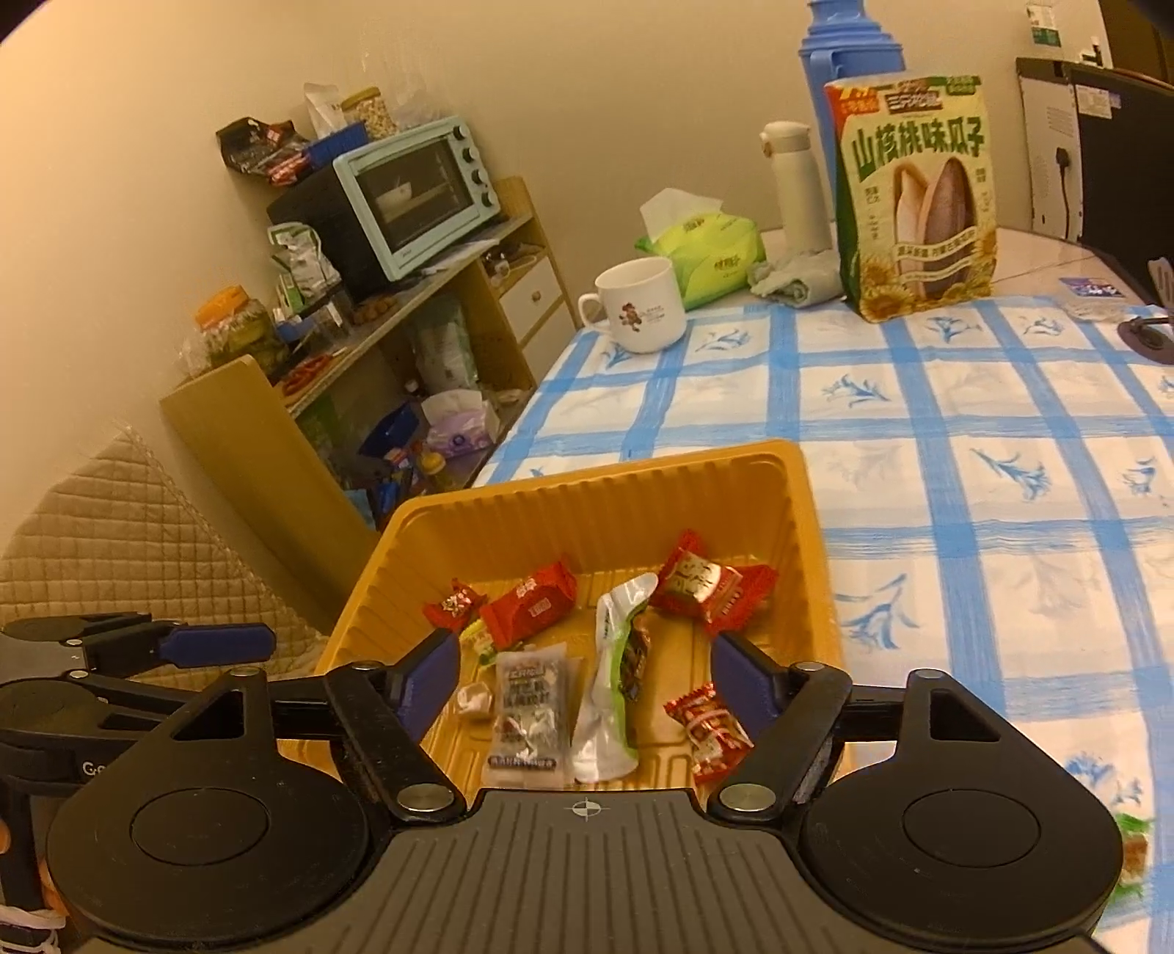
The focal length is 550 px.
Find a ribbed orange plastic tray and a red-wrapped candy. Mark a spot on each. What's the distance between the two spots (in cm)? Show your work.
Ribbed orange plastic tray: at (613, 521), depth ≈ 34.3 cm
Red-wrapped candy: at (540, 601), depth ≈ 33.0 cm
Difference across the image ≈ 6.6 cm
Depth difference = 34.3 − 33.0 = 1.3 cm
Total distance = √(difference across the image² + depth difference²) = √(6.6² + 1.3²) = 6.7 cm
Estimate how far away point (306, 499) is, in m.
0.840
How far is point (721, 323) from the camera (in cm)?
57.4
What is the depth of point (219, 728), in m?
0.070
